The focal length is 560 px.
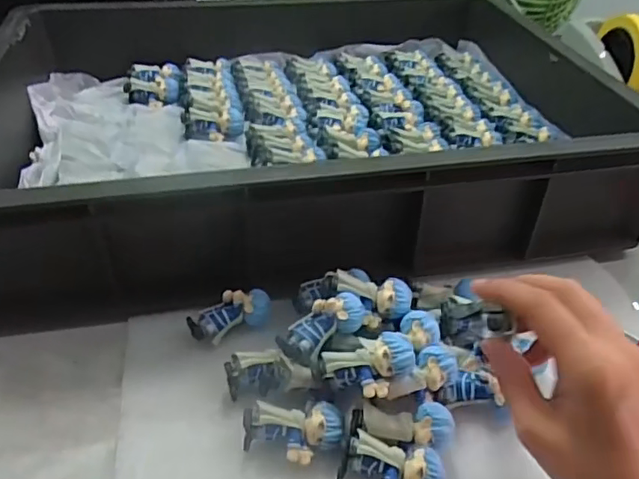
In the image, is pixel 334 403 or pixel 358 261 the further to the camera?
pixel 358 261

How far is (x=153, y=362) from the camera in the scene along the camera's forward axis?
0.406m

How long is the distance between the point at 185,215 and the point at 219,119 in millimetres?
223

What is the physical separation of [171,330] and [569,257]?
1.164 feet

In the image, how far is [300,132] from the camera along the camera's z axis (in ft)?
1.869

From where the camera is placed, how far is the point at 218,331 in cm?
41.6

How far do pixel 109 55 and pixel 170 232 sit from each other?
0.404m

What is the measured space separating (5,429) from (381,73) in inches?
21.49

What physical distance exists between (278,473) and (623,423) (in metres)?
0.200

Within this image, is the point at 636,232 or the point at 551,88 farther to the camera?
the point at 551,88

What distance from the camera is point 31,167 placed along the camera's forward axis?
52.6cm

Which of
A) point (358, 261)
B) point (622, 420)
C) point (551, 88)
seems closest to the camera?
point (622, 420)

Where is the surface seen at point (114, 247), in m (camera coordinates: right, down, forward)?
(-0.144, 0.006, 0.395)

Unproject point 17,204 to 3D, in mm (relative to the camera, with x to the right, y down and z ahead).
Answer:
(-197, -23, 366)

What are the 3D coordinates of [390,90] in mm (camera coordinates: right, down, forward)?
(82, -173, 649)

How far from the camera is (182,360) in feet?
1.346

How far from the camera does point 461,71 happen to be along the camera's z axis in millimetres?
714

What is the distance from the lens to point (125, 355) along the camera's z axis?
1.354 feet

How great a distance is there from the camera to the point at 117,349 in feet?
1.372

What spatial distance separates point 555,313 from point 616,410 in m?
0.048

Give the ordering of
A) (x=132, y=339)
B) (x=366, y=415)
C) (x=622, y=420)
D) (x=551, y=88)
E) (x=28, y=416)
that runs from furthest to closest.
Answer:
1. (x=551, y=88)
2. (x=132, y=339)
3. (x=28, y=416)
4. (x=366, y=415)
5. (x=622, y=420)

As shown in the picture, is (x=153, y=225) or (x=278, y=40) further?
(x=278, y=40)

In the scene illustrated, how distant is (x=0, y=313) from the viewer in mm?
421
